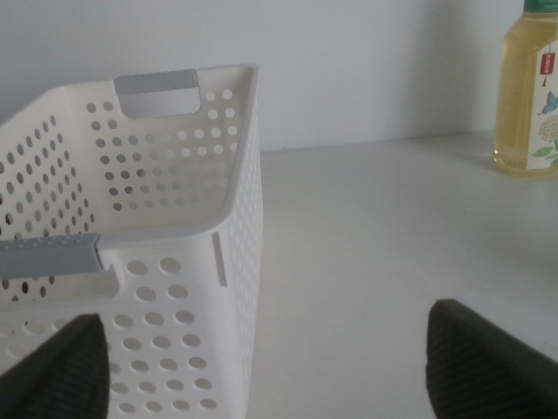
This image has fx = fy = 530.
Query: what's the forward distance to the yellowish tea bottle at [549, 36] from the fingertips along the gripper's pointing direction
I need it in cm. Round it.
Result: The yellowish tea bottle at [549, 36]: 36 centimeters.
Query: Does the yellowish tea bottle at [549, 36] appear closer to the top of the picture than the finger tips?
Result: Yes.
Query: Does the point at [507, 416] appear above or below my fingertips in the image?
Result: In the image, the point at [507, 416] is below the fingertips.
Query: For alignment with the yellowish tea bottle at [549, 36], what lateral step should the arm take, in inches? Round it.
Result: Best guess: 9 inches right.
